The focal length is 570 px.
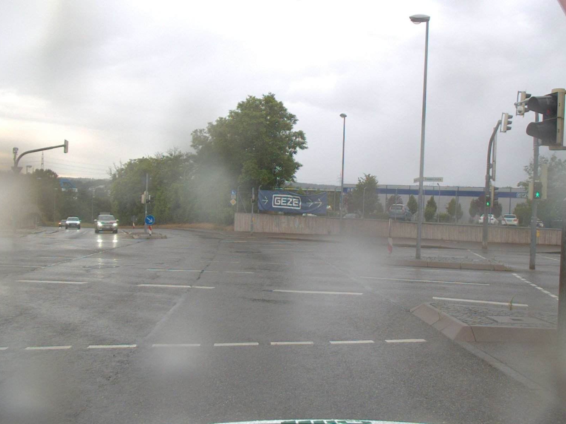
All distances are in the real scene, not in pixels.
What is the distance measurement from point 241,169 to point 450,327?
1762 inches

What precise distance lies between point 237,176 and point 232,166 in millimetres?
1070

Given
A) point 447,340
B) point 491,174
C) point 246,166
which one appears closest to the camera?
point 447,340

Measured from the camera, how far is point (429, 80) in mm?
19619

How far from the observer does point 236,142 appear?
49722mm

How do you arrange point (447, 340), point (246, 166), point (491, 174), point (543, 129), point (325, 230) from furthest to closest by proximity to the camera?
point (246, 166), point (325, 230), point (491, 174), point (447, 340), point (543, 129)

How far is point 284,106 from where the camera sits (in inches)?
1935

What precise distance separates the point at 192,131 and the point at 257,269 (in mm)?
44486

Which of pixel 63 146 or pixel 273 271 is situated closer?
pixel 273 271

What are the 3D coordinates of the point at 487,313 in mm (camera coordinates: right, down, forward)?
(2970, 1414, 8243)

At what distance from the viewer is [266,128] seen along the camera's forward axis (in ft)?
156

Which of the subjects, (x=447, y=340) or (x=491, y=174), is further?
(x=491, y=174)

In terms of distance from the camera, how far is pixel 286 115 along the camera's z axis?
1975 inches

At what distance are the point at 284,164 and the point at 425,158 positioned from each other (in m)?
30.6

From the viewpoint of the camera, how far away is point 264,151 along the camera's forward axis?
47.9 metres

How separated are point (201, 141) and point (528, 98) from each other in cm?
5337

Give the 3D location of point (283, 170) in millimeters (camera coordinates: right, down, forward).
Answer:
(10, -3386, 49054)

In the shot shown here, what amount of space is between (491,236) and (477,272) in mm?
18328

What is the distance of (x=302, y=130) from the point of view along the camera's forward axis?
50.9 meters

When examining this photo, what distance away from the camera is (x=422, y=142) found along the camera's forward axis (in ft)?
64.4

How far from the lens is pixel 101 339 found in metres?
6.91

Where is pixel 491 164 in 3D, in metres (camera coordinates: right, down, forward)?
(11.40, -2.48, 30.98)

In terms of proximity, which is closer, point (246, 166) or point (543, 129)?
point (543, 129)
